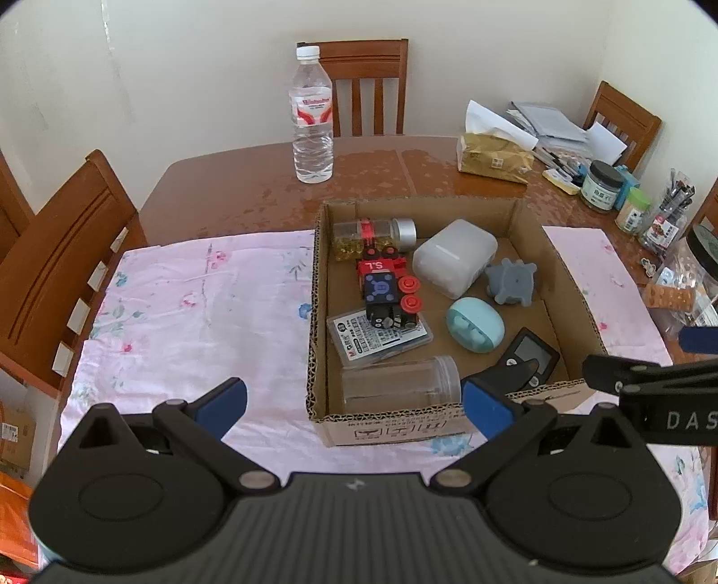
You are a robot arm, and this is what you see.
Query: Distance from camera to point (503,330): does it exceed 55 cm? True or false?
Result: false
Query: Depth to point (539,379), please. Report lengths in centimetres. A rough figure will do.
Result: approx. 27 cm
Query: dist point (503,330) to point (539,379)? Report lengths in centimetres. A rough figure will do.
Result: approx. 6 cm
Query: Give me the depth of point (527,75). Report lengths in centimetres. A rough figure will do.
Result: approx. 102 cm
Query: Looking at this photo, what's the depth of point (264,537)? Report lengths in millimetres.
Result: approx. 43 mm
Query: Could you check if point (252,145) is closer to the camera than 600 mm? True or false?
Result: false
